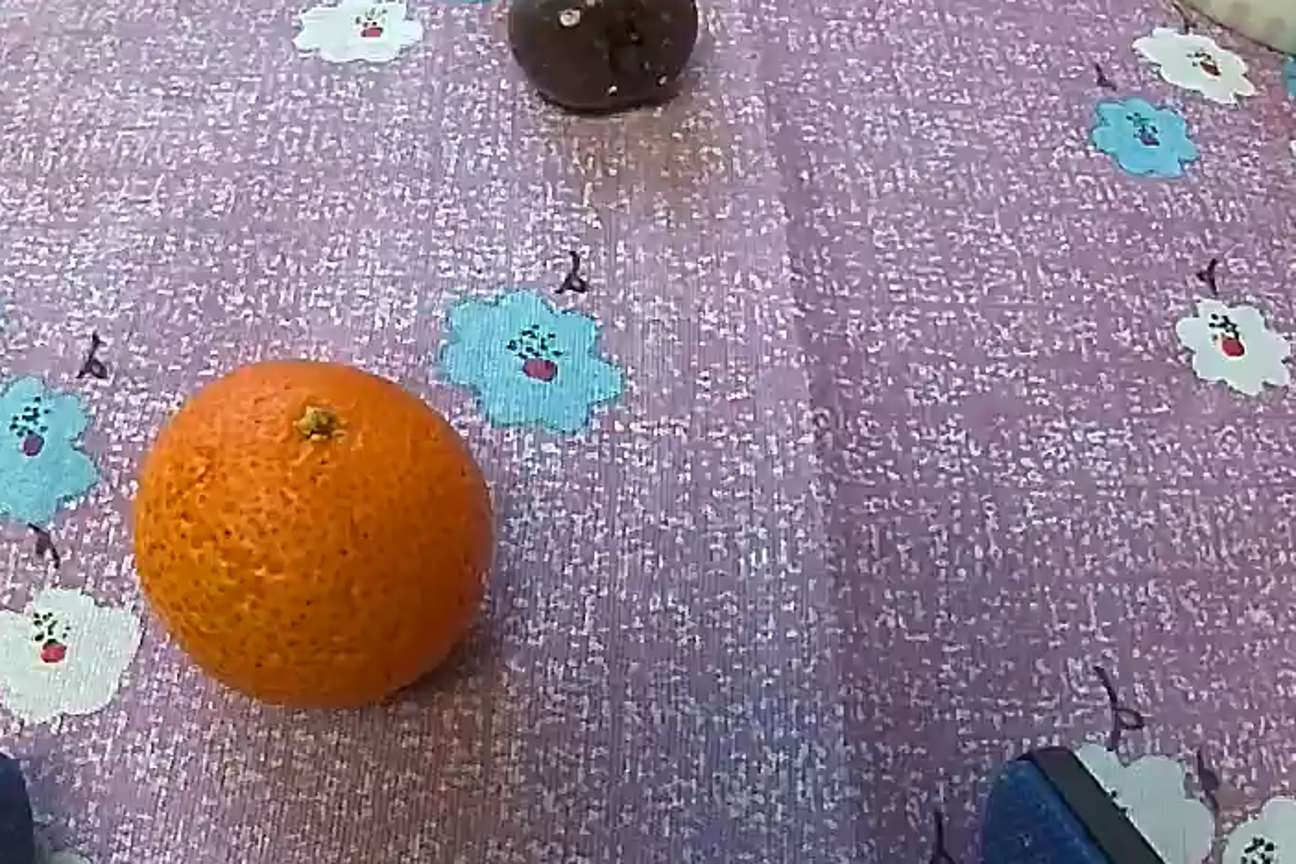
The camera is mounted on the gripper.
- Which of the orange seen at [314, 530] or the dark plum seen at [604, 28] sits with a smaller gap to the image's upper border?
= the dark plum
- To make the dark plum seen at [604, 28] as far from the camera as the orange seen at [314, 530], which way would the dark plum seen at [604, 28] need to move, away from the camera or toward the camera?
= toward the camera
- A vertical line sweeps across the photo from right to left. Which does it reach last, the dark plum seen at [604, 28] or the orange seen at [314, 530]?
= the orange
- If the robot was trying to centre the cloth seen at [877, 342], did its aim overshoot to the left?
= yes
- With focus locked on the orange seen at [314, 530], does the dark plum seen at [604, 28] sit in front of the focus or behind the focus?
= behind the focus
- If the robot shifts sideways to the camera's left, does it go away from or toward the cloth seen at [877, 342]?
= away from
